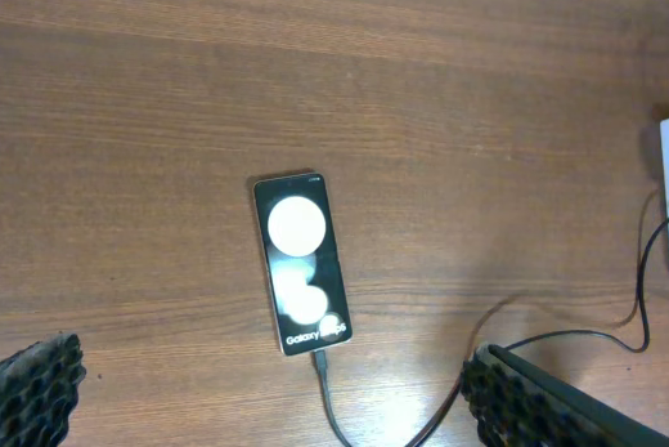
the phone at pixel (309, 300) left-right offset from the fingertips: Right by 2.6 cm.
the phone camera distance: 39.5 cm.
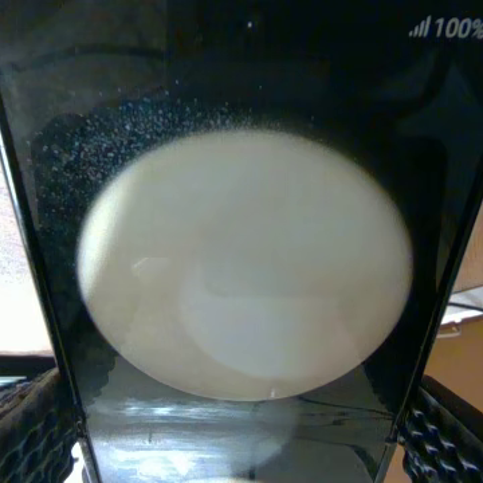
the phone left-right offset from the fingertips: Right by 1.7 cm.
the phone camera distance: 5.8 cm.
